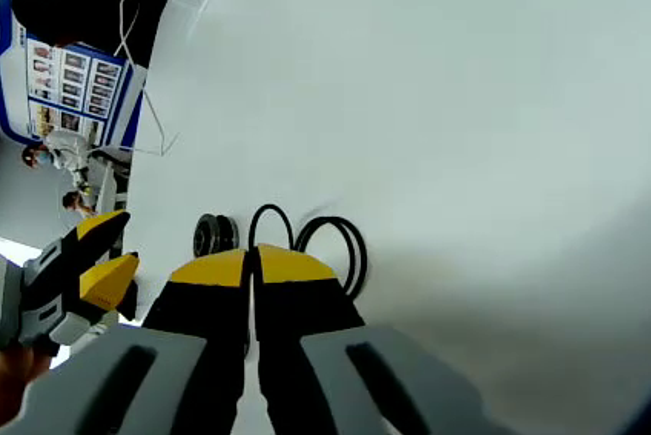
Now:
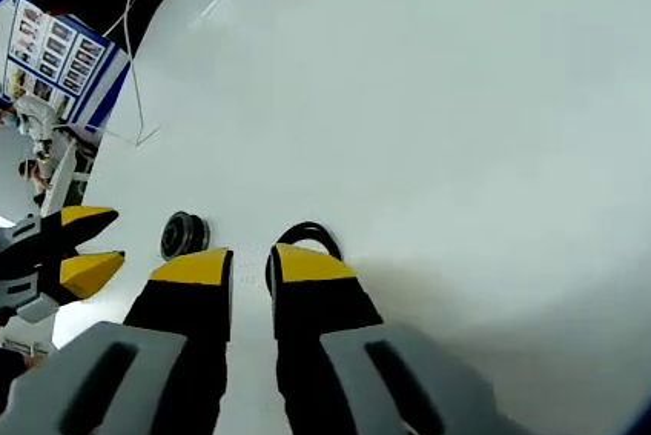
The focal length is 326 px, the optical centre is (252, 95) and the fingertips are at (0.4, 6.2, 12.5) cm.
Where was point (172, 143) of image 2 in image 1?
[193, 147]
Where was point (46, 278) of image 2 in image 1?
[69, 296]
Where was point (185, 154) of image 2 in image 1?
[204, 155]
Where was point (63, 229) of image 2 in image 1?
[80, 244]
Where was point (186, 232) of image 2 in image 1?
[213, 235]
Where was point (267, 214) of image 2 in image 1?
[289, 207]
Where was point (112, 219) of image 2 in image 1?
[125, 221]
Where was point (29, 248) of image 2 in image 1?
[54, 271]
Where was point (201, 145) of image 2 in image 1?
[217, 142]
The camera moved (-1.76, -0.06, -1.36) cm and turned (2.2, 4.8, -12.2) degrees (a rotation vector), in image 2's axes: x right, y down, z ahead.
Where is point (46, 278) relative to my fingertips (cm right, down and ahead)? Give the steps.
Same point in image 1: (69, 296)
Lens distortion: too large to triangulate
Estimated depth ≈ 16.4 cm
Right of the camera ≈ -14.1 cm
Down from the camera ≈ 12.6 cm
From the fingertips = (right, down, depth) - fingertips = (-14.1, 12.6, 16.4) - (0.4, 6.2, 12.5) = (-14.5, 6.4, 3.9) cm
Between the fingers? no
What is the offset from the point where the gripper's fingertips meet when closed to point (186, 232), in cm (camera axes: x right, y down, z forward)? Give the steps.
Same point in image 1: (213, 235)
Lens distortion: small
With the camera's turn undone = (213, 235) rotated by (-2.2, -4.8, 12.2) degrees = (153, 238)
Disparity in x = 153 - 186 = -33 px
Pixels from centre = 153 - 252 = -99 px
Depth = (focal length · move right - pixels from centre · move ahead) / disparity = (326 · (-1.76) - (-99) · (-1.36)) / (-33) = (-573.76 - 134.64) / (-33) = -708.4 / (-33) = 21.5 cm
Right of the camera ≈ -4.7 cm
Down from the camera ≈ 9.8 cm
From the fingertips = (right, down, depth) - fingertips = (-4.7, 9.8, 21.5) - (0.4, 6.2, 12.5) = (-5.1, 3.6, 9.0) cm
Between the fingers? no
